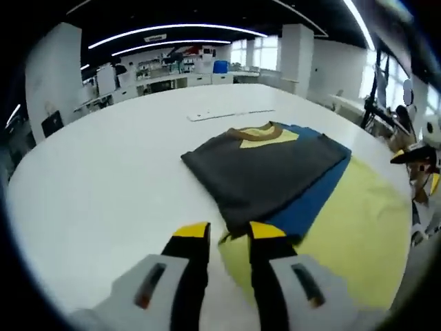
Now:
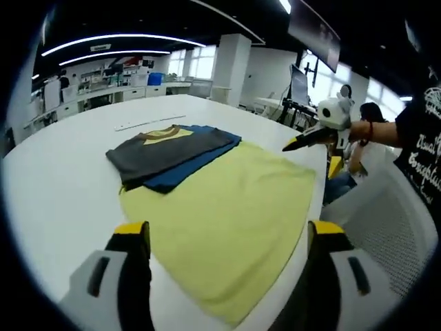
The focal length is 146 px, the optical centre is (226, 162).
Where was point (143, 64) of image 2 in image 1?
[205, 52]
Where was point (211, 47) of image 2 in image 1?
[272, 38]
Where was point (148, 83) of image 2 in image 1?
[213, 70]
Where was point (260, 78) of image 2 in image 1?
[326, 73]
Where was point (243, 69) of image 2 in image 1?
[309, 62]
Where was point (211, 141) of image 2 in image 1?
[325, 152]
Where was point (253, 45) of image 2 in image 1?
[315, 36]
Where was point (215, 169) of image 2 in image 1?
[342, 200]
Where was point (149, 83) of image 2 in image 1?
[214, 71]
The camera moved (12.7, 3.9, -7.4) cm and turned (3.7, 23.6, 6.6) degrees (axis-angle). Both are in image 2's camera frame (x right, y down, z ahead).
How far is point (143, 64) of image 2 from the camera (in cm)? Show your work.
Same point in image 1: (205, 52)
Lens distortion: too large to triangulate
Estimated depth ≈ 344.7 cm
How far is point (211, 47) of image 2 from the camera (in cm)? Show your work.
Same point in image 1: (272, 38)
Lens distortion: too large to triangulate
Estimated depth ≈ 437.1 cm
